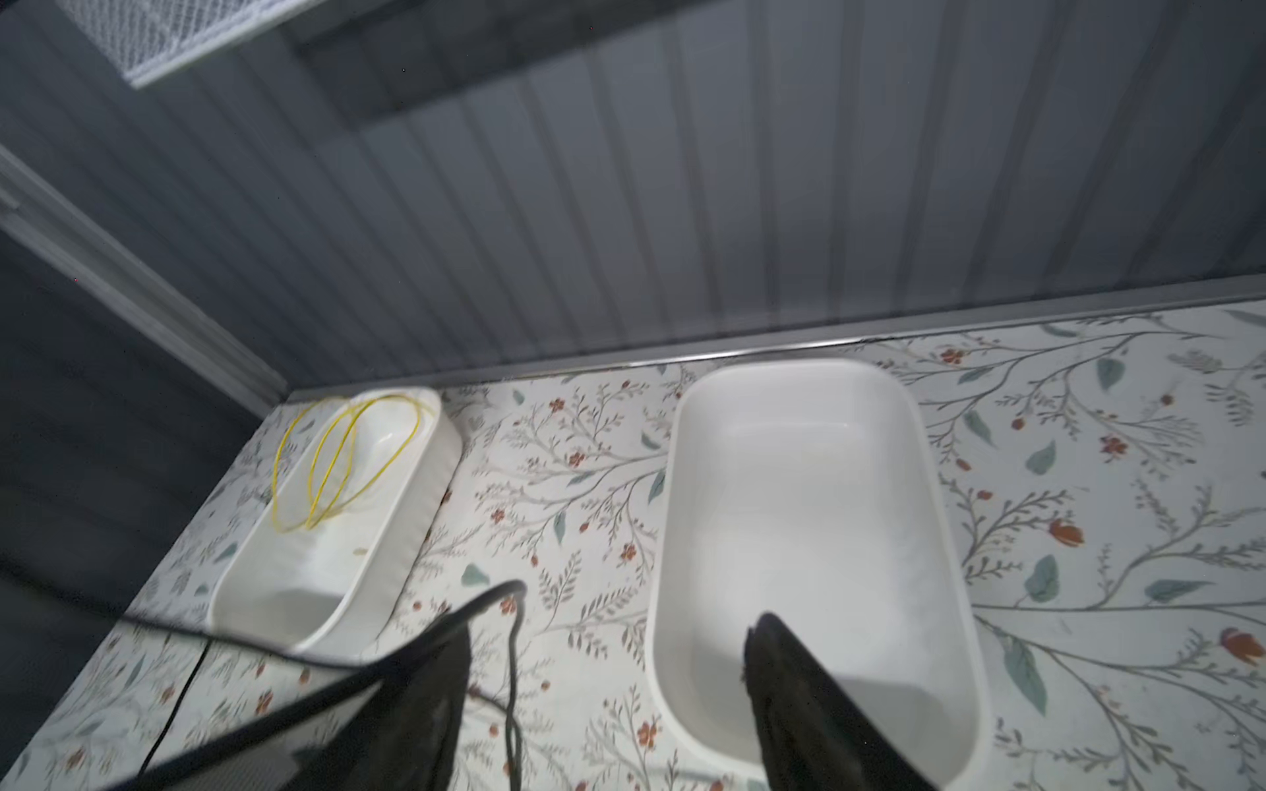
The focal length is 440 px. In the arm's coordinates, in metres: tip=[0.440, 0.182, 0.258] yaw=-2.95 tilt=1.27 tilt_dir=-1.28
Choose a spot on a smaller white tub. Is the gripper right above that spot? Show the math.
Smaller white tub: pixel (806, 531)
Spot straight below the gripper: (717, 759)
Gap right in the image ≈ 0.080 m
Gap up in the image ≈ 0.126 m
Image right, in the arm's axes = (cos(yaw), sin(yaw)) = (cos(-2.95), sin(-2.95)) = (-0.982, -0.190)
Image up, in the arm's axes = (-sin(yaw), cos(yaw)) = (0.190, -0.982)
Move = gap right * image right + gap up * image up = 0.080 * (-0.982, -0.190) + 0.126 * (0.190, -0.982) = (-0.055, -0.139) m
Goal = tip + move = (0.440, 0.182) + (-0.055, -0.139) = (0.385, 0.043) m
Length of the move = sqrt((-0.055)^2 + (-0.139)^2) = 0.149 m
Lined up (within 0.02 m)? 0.149 >= 0.02, so no
